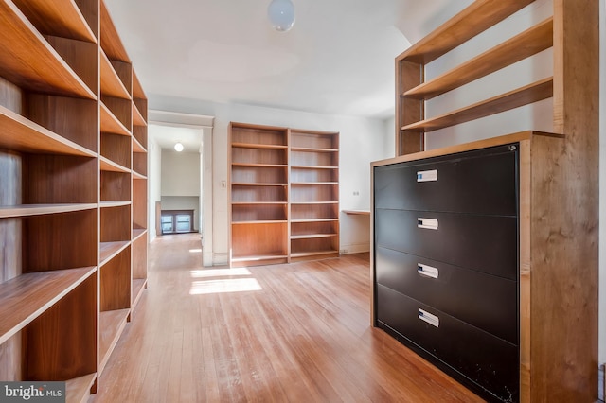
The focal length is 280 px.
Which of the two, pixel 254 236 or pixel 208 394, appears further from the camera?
pixel 254 236

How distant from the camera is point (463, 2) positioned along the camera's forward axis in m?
1.98

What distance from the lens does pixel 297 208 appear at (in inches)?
181

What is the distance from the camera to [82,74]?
1.33m

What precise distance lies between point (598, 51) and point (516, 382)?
5.10 ft

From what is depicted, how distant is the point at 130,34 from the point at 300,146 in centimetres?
264

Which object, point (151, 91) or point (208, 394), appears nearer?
point (208, 394)

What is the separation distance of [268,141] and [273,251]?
169 centimetres

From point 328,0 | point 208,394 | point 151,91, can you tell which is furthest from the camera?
point 151,91

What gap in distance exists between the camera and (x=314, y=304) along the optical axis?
256 cm

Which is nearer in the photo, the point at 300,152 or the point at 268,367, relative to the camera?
the point at 268,367

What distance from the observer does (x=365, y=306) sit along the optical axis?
2.50 m

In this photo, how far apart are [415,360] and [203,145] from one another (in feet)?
12.2

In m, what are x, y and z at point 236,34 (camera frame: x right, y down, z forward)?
(-0.58, -1.45, 2.46)

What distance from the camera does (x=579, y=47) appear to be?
1271 mm

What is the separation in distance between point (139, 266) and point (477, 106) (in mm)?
3223

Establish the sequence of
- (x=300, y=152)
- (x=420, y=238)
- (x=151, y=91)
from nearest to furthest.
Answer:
1. (x=420, y=238)
2. (x=151, y=91)
3. (x=300, y=152)

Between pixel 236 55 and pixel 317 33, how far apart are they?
87 cm

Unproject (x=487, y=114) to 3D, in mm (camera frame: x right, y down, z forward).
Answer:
(1157, -544, 1781)

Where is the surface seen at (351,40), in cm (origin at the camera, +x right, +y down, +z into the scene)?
(44, -146, 257)

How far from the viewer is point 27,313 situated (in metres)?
0.87

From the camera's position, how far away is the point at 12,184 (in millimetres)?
1216

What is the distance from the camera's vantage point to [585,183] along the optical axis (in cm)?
129
